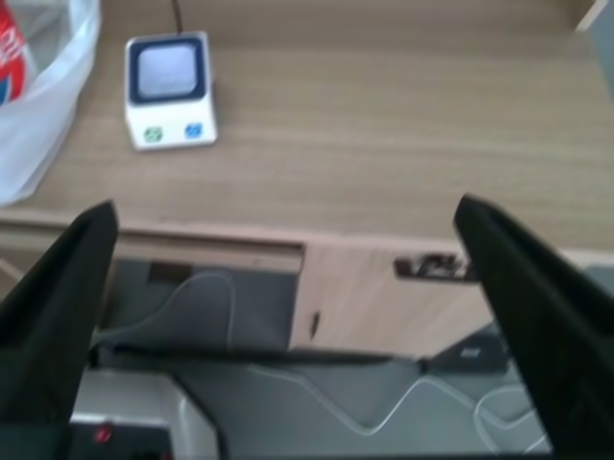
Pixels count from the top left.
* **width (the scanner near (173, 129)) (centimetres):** 9.0
